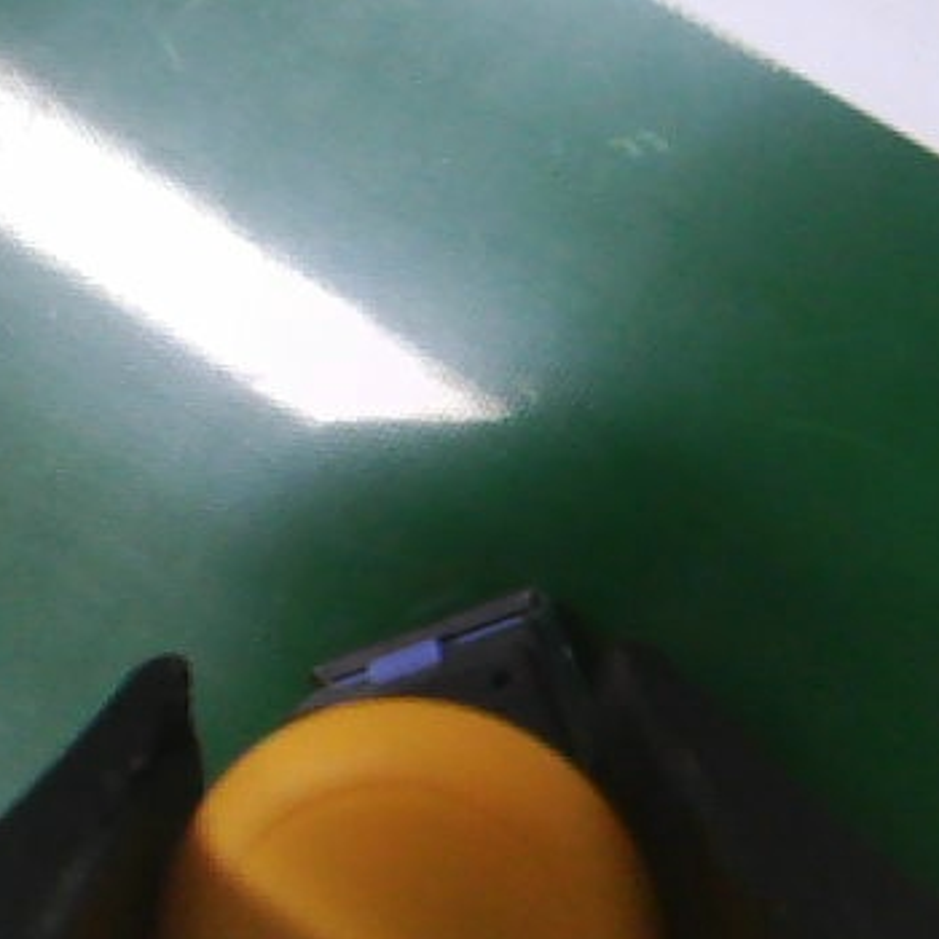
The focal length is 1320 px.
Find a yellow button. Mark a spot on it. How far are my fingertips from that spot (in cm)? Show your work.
Where the fingertips would meet: at (424, 757), depth ≈ 11.7 cm
Yellow button: at (409, 894), depth ≈ 8.8 cm
Forward = object depth - fingertip depth = 8.8 - 11.7 = -2.9 cm
Right of the fingertips ≈ -0.2 cm
Down from the fingertips ≈ 0.1 cm
Distance = sqrt(forward^2 + right^2 + down^2) = sqrt((-2.9)^2 + (-0.2)^2 + 0.1^2) = 2.9 cm
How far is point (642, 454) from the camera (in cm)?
17.2
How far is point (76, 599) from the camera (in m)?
0.174
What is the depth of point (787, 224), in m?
0.173
